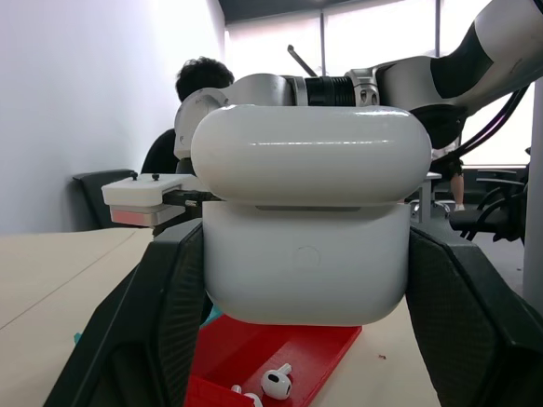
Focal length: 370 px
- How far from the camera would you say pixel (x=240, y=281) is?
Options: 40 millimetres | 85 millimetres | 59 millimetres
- 85 millimetres
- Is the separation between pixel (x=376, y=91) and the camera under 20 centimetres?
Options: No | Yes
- No
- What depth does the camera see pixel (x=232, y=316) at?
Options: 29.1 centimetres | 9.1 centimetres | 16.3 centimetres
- 9.1 centimetres
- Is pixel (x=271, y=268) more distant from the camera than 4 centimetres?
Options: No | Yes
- Yes
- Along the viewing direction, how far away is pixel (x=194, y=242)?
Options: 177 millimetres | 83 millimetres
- 83 millimetres
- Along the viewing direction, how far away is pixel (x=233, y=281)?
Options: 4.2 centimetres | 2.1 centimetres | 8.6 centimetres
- 8.6 centimetres
